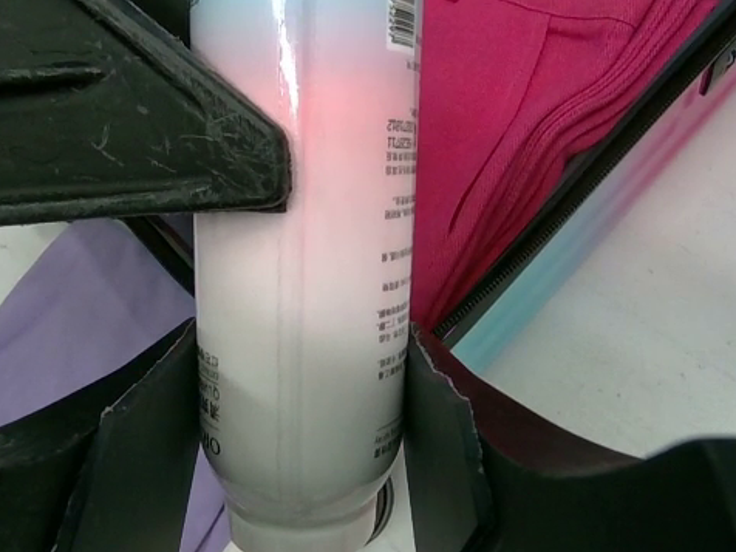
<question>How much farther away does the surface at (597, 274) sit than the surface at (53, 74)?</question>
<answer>9.7 inches more distance.</answer>
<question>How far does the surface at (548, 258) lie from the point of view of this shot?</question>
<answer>Roughly 10.9 inches.</answer>
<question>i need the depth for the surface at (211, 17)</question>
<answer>Around 4.1 inches.</answer>
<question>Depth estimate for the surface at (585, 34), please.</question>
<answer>I'd say 13.0 inches.</answer>
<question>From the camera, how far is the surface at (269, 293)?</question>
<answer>Its depth is about 4.3 inches.</answer>
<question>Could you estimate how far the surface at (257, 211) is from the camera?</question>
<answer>4.2 inches from the camera.</answer>
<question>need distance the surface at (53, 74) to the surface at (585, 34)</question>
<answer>Straight line: 12.1 inches.</answer>
